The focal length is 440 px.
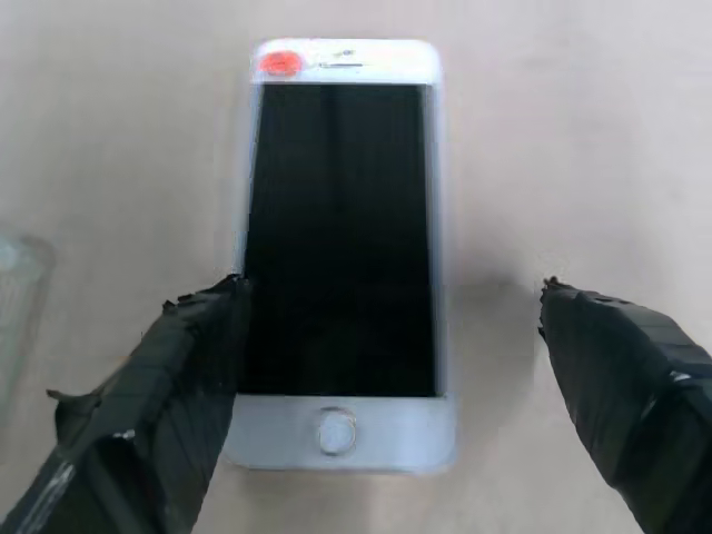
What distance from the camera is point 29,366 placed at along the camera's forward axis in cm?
10.5

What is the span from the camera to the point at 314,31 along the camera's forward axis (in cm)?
13.5

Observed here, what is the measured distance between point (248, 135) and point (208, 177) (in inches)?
0.66

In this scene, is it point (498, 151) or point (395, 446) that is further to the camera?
point (498, 151)

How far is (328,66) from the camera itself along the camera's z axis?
0.425 ft

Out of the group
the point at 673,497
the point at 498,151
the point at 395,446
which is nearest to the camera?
the point at 673,497

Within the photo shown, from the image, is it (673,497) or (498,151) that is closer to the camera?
(673,497)

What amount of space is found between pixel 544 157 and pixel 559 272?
34 millimetres

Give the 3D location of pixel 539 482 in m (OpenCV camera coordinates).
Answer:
(0.040, 0.046, 0.092)

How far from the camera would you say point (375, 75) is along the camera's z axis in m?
0.128

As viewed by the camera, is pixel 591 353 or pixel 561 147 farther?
pixel 561 147

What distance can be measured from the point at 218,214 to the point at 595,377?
9.4 centimetres

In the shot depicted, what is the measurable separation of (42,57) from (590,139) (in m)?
0.169

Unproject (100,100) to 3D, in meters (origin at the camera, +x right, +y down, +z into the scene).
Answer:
(-0.075, -0.050, 0.132)

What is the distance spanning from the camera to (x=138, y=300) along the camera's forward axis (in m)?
0.111

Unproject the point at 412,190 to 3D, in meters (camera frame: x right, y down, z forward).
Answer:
(0.017, -0.020, 0.116)

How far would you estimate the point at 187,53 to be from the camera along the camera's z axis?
13.6 cm

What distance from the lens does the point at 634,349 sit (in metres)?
0.066

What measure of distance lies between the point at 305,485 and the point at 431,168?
0.275 ft

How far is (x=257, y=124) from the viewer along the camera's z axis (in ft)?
0.413

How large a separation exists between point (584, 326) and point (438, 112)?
0.073 meters

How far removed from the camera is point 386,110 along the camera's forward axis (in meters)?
0.124

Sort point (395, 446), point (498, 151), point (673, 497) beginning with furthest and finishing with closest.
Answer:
point (498, 151), point (395, 446), point (673, 497)
